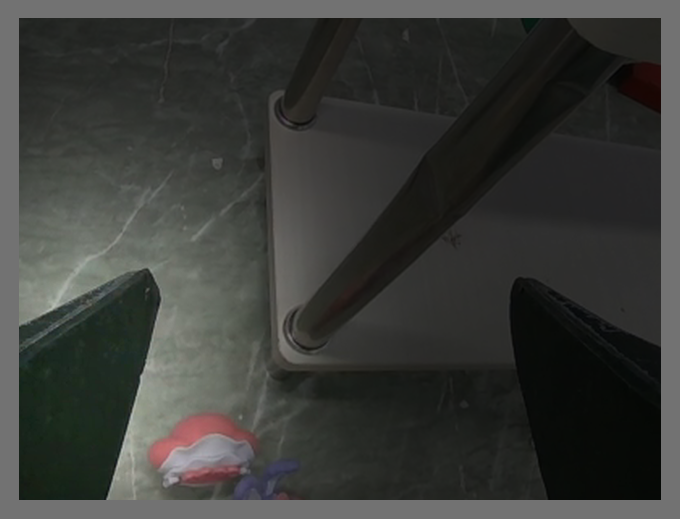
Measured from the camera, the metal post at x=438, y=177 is 23.0 centimetres away.
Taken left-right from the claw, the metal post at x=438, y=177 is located 3.5 centimetres to the right.
